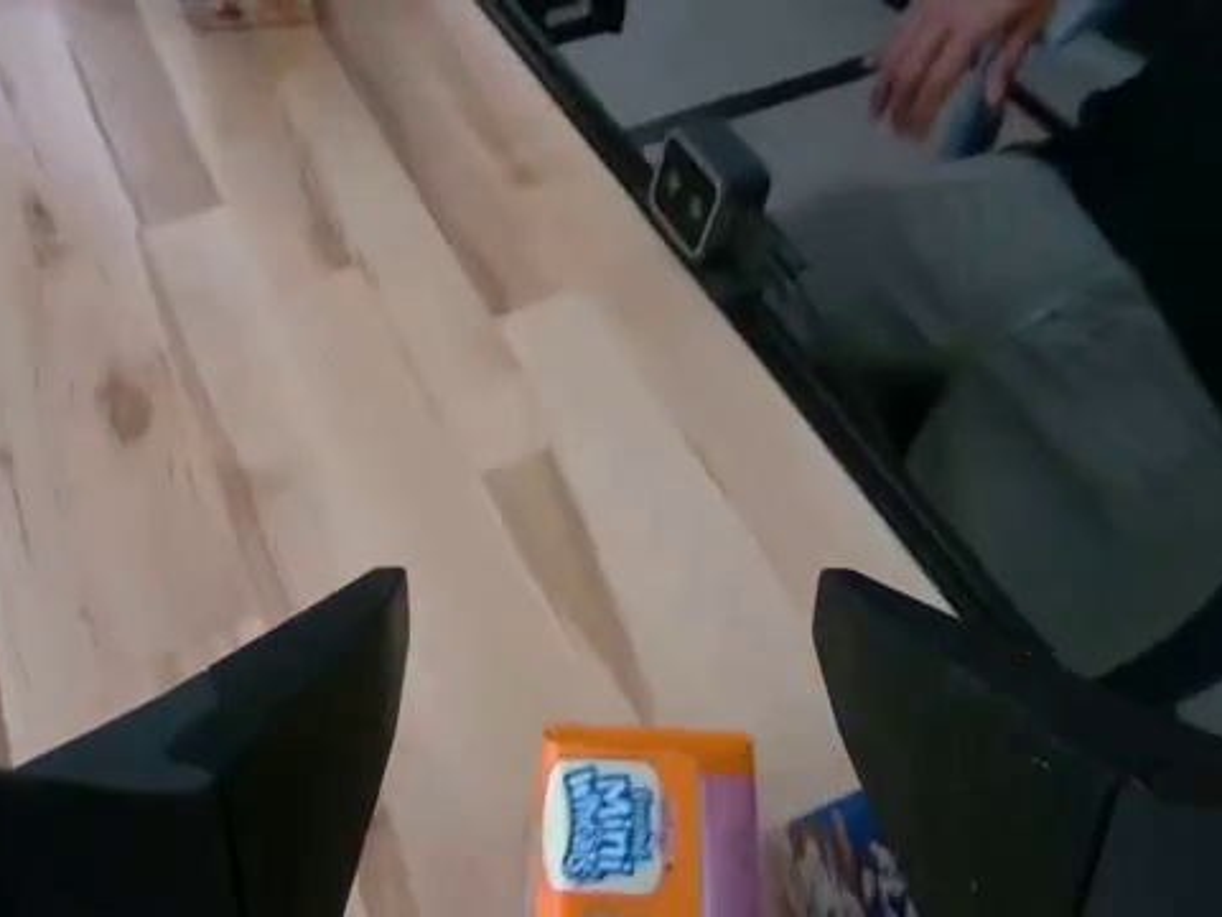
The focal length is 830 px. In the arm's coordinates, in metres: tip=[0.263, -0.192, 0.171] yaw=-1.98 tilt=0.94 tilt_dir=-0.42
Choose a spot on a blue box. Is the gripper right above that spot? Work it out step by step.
Blue box: pixel (849, 862)
Where the gripper would land: (594, 737)
Gap right in the image ~ 0.068 m
Gap up in the image ~ -0.013 m
Image right, in the arm's axes = (cos(yaw), sin(yaw)) = (cos(-1.98), sin(-1.98)) = (-0.398, -0.917)
Image up, in the arm's axes = (-sin(yaw), cos(yaw)) = (0.917, -0.398)
Move = gap right * image right + gap up * image up = 0.068 * (-0.398, -0.917) + (-0.013) * (0.917, -0.398) = (-0.039, -0.057) m
Goal = tip + move = (0.263, -0.192) + (-0.039, -0.057) = (0.224, -0.249) m
Length of the move = sqrt((-0.039)**2 + (-0.057)**2) = 0.069 m
Lined up (within 0.02 m)? 0.069 >= 0.02, so no
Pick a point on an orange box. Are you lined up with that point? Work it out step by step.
Orange box: pixel (650, 821)
Where the gripper would land: (594, 737)
Gap right in the image ~ 0.010 m
Gap up in the image ~ -0.015 m
Image right, in the arm's axes = (cos(yaw), sin(yaw)) = (cos(-1.98), sin(-1.98)) = (-0.398, -0.917)
Image up, in the arm's axes = (-sin(yaw), cos(yaw)) = (0.917, -0.398)
Move = gap right * image right + gap up * image up = 0.010 * (-0.398, -0.917) + (-0.015) * (0.917, -0.398) = (-0.018, -0.003) m
Goal = tip + move = (0.263, -0.192) + (-0.018, -0.003) = (0.245, -0.195) m
Length of the move = sqrt((-0.018)**2 + (-0.003)**2) = 0.018 m
Lined up (within 0.02 m)? 0.018 < 0.02, so yes
